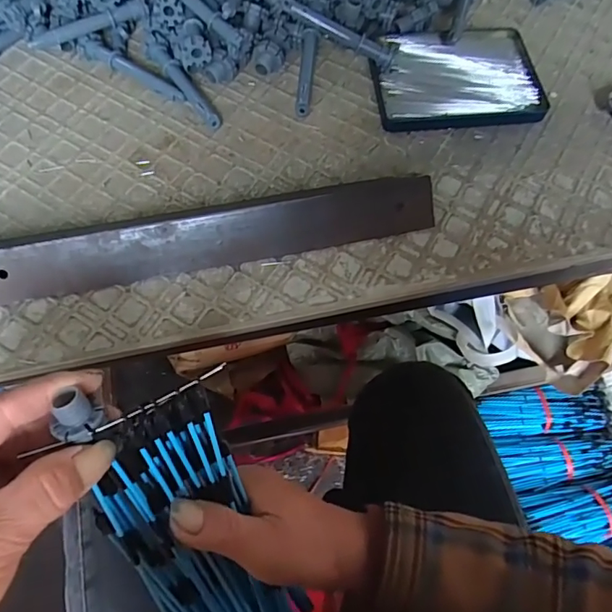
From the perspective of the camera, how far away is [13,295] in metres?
0.303

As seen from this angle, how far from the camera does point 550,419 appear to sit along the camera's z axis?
3.177 ft

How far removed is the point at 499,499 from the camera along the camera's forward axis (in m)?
0.464

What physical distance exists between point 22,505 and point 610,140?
44.5cm

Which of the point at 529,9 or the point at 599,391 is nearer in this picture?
the point at 529,9

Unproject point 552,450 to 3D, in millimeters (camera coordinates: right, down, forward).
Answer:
(470, 276, 947)

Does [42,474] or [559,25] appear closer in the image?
[42,474]

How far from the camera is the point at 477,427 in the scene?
49.7 cm

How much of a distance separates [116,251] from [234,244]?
7.4 cm

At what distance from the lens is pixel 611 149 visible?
37.6cm

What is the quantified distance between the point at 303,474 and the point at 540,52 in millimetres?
826

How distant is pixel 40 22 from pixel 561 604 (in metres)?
0.523

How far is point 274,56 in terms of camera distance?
14.74 inches

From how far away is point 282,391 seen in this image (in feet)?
3.363

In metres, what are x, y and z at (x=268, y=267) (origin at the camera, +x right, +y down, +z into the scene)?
(-0.026, -0.026, 0.324)

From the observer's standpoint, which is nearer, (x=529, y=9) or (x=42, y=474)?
(x=42, y=474)

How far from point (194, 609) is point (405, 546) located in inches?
5.61

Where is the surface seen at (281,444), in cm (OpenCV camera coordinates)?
(-5.2, 29.5, 104.4)

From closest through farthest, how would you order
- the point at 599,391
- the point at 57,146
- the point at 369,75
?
the point at 57,146 → the point at 369,75 → the point at 599,391

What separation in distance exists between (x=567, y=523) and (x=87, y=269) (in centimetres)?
91.8

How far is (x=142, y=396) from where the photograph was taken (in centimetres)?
103.3

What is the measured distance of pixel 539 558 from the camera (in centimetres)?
27.3

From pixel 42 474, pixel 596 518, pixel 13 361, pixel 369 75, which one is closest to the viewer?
pixel 42 474
